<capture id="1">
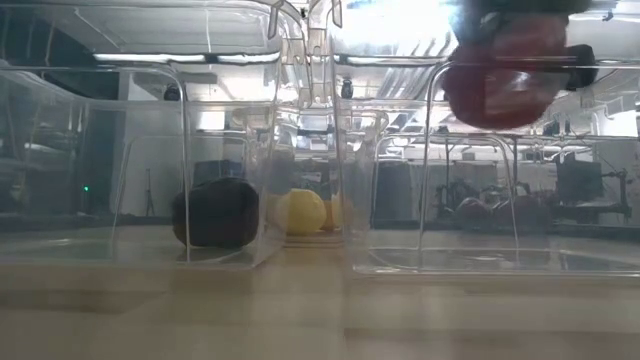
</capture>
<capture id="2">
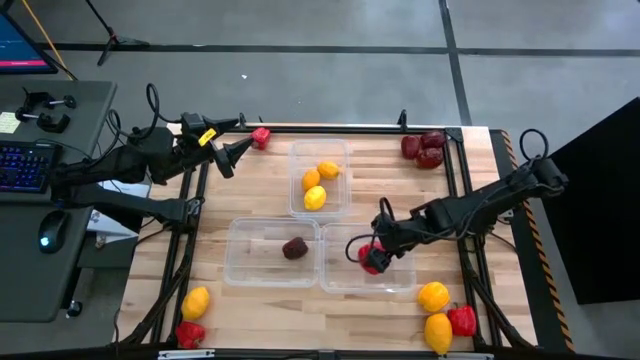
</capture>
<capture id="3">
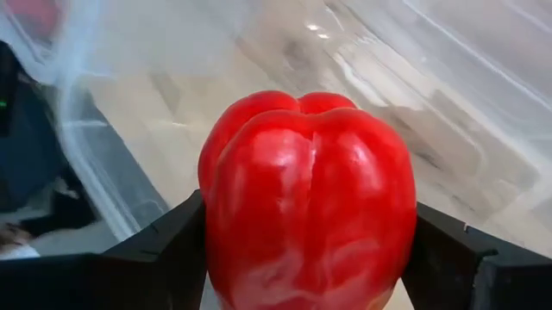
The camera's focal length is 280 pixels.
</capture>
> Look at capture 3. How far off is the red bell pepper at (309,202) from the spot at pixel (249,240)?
0.7 in
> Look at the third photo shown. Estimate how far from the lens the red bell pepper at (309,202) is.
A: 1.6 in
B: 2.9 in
B
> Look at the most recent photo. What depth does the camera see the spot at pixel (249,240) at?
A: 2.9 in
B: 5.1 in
A
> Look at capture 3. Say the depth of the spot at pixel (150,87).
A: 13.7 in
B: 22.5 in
A
